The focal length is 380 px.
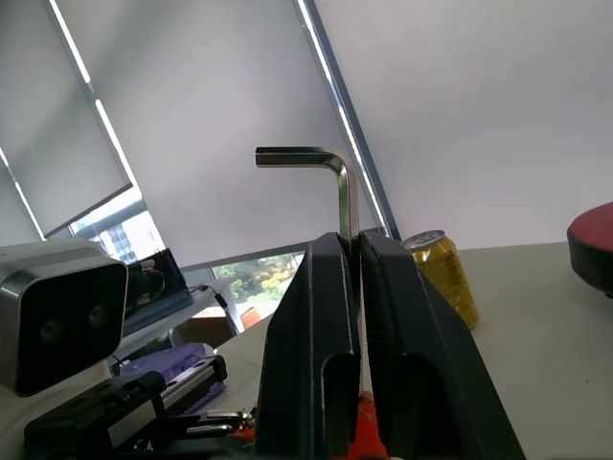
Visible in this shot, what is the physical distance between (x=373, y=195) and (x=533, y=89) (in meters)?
0.435

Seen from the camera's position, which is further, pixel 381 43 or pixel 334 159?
pixel 381 43

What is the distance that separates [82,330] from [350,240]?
10.1cm

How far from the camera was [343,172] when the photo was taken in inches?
3.99

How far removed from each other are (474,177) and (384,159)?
0.225 m

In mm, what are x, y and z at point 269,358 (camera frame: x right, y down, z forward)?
(-6, 22, 63)

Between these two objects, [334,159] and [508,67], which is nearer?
[334,159]

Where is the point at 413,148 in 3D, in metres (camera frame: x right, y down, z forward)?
(0.249, -0.183, 0.854)

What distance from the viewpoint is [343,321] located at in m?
0.062

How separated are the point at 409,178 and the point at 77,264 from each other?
846 mm

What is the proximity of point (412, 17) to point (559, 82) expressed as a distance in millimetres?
303

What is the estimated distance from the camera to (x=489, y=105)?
691 mm

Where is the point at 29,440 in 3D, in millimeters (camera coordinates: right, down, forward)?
(-90, 69, 122)

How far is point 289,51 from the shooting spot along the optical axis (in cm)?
98.9

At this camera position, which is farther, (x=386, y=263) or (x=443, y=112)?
(x=443, y=112)

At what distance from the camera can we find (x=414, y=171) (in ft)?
2.876

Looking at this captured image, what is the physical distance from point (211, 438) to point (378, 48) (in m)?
0.857

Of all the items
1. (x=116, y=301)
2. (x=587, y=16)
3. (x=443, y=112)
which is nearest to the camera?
(x=116, y=301)

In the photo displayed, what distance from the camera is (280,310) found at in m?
0.070

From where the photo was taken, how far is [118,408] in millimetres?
122

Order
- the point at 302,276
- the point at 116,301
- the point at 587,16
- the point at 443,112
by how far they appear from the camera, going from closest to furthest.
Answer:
the point at 302,276, the point at 116,301, the point at 587,16, the point at 443,112

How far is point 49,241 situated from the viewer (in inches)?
5.20

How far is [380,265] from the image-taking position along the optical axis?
7.6 centimetres
